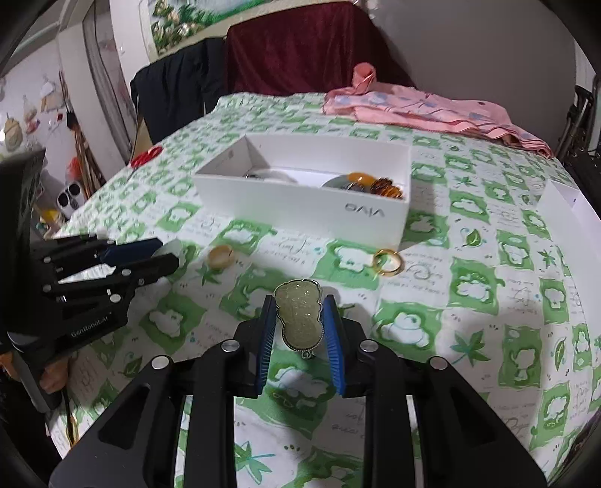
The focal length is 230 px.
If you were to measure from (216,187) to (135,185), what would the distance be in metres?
0.252

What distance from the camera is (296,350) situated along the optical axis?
114 mm

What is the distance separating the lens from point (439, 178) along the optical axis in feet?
0.707

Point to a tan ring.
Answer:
(221,256)

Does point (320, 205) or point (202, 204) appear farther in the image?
point (202, 204)

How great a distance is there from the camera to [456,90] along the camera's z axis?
47.6 cm

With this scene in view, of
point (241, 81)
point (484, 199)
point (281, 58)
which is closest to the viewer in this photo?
point (484, 199)

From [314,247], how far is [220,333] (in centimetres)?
9.1

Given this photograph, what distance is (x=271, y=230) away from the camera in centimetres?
19.1

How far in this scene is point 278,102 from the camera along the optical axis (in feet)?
1.660

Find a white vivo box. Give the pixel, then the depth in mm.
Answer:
(301, 203), 163 mm

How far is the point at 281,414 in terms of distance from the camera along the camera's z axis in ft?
0.314

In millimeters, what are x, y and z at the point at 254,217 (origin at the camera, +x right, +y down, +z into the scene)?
(-38, -25, 198)

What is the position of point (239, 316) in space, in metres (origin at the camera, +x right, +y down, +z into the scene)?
(-0.038, 0.045, 0.140)

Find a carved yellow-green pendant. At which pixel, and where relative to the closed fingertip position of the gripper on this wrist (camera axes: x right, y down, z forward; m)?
(299, 319), offset (-0.001, 0.003, -0.010)

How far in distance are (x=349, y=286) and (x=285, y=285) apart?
42mm

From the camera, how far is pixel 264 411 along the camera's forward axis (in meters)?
0.097

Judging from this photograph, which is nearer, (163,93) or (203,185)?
(203,185)

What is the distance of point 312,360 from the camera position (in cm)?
11.6

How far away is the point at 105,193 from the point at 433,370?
0.529 meters

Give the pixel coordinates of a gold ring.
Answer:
(388,262)
